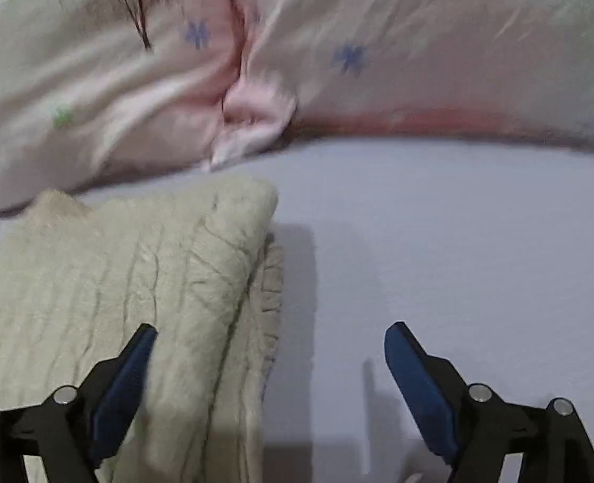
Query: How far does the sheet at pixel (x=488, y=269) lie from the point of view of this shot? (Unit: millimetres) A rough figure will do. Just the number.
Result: 172
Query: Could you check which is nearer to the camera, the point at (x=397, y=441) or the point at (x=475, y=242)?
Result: point at (x=397, y=441)
